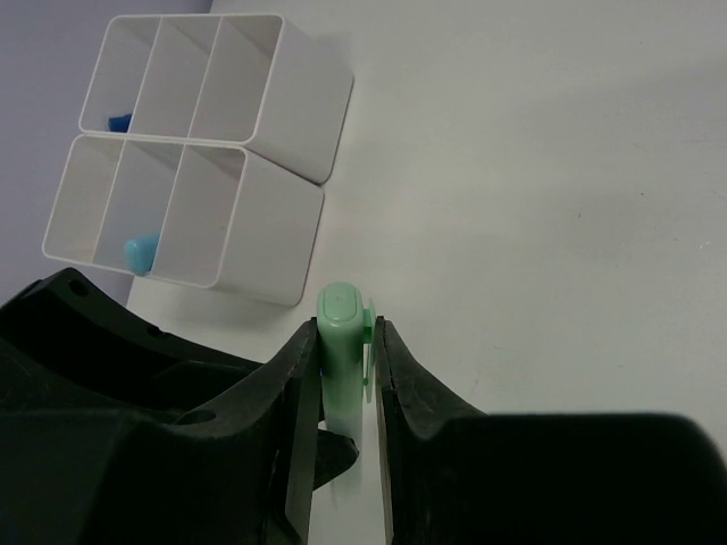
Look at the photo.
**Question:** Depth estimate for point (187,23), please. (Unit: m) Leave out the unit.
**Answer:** 0.327

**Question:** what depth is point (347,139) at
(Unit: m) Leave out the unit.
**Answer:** 0.333

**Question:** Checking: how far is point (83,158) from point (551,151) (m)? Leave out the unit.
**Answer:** 0.330

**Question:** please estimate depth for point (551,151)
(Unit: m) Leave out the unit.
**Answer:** 0.222

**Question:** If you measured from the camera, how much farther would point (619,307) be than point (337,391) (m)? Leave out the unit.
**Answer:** 0.040

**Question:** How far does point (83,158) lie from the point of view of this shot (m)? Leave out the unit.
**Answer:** 0.338

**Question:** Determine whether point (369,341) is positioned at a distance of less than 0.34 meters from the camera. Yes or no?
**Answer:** yes

